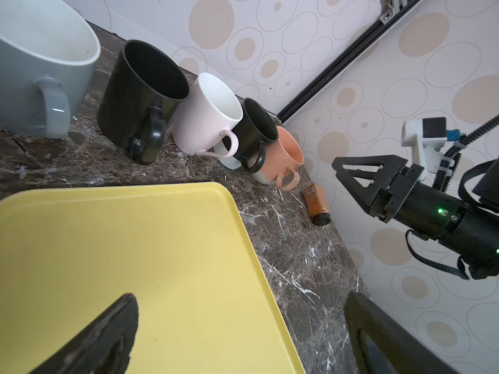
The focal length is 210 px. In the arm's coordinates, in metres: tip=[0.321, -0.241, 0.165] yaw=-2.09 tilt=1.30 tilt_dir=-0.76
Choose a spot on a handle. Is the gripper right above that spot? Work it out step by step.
Handle: at (54, 95)
Spot straight below the gripper: (121, 350)
Error right in the picture: about -0.123 m
Error up in the picture: about 0.122 m
Picture right, in the arm's axes = (cos(yaw), sin(yaw)) = (cos(-2.09), sin(-2.09)) = (-0.496, -0.868)
Picture up, in the arm's axes = (-sin(yaw), cos(yaw)) = (0.868, -0.496)
Move = error right * picture right + error up * picture up = -0.123 * (-0.496, -0.868) + 0.122 * (0.868, -0.496) = (0.167, 0.046) m
Goal = tip + move = (0.321, -0.241) + (0.167, 0.046) = (0.488, -0.195) m
Distance to move = sqrt(0.167^2 + 0.046^2) = 0.173 m
Lined up (within 0.02 m)? 0.173 >= 0.02, so no
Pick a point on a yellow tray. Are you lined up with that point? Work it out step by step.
Yellow tray: at (73, 247)
Spot straight below the gripper: (121, 350)
Error right in the picture: about -0.066 m
Error up in the picture: about 0.066 m
Picture right, in the arm's axes = (cos(yaw), sin(yaw)) = (cos(-2.09), sin(-2.09)) = (-0.496, -0.868)
Picture up, in the arm's axes = (-sin(yaw), cos(yaw)) = (0.868, -0.496)
Move = error right * picture right + error up * picture up = -0.066 * (-0.496, -0.868) + 0.066 * (0.868, -0.496) = (0.090, 0.025) m
Goal = tip + move = (0.321, -0.241) + (0.090, 0.025) = (0.411, -0.216) m
Distance to move = sqrt(0.090^2 + 0.025^2) = 0.093 m
Lined up (within 0.02 m)? 0.093 >= 0.02, so no
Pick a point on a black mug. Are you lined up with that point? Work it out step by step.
Black mug: at (152, 102)
Spot straight below the gripper: (121, 350)
Error right in the picture: about -0.067 m (as if seen from straight overhead; perspective puts the point's pixel right of the landing spot)
Error up in the picture: about 0.191 m
Picture right, in the arm's axes = (cos(yaw), sin(yaw)) = (cos(-2.09), sin(-2.09)) = (-0.496, -0.868)
Picture up, in the arm's axes = (-sin(yaw), cos(yaw)) = (0.868, -0.496)
Move = error right * picture right + error up * picture up = -0.067 * (-0.496, -0.868) + 0.191 * (0.868, -0.496) = (0.199, -0.037) m
Goal = tip + move = (0.321, -0.241) + (0.199, -0.037) = (0.520, -0.278) m
Distance to move = sqrt(0.199^2 + (-0.037)^2) = 0.202 m
Lined up (within 0.02 m)? 0.202 >= 0.02, so no
